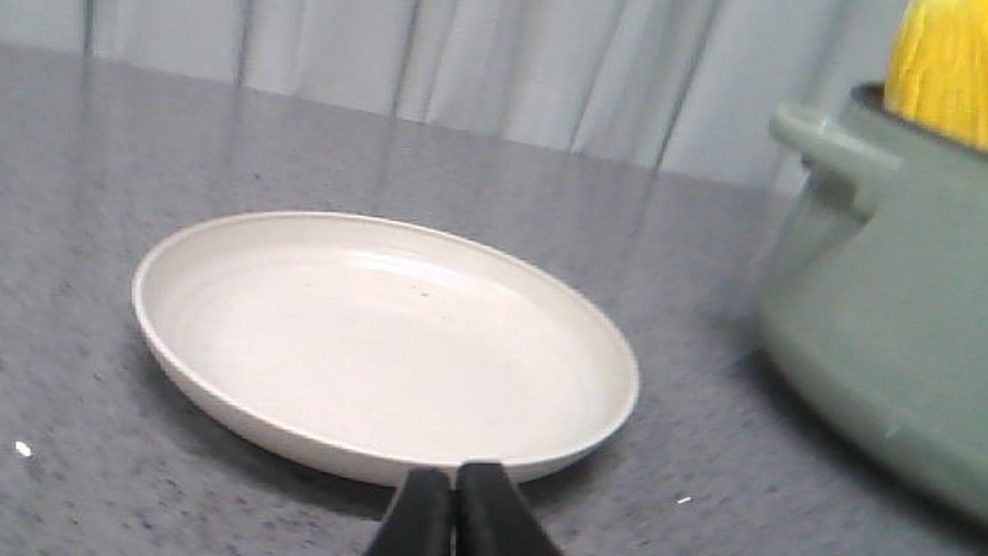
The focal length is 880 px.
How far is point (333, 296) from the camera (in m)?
0.39
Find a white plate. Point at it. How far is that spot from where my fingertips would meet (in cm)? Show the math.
Where the fingertips would meet: at (451, 524), depth ≈ 12.0 cm
White plate: at (383, 341), depth ≈ 36.7 cm
Ahead = object depth - fingertip depth = 36.7 - 12.0 = 24.7 cm
Right of the fingertips ≈ -2.8 cm
Down from the fingertips ≈ -1.5 cm
Straight-line distance = sqrt(ahead^2 + right^2 + down^2) = sqrt(24.7^2 + (-2.8)^2 + (-1.5)^2) = 24.9 cm
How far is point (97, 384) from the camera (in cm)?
30.6
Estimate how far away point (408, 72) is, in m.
0.74
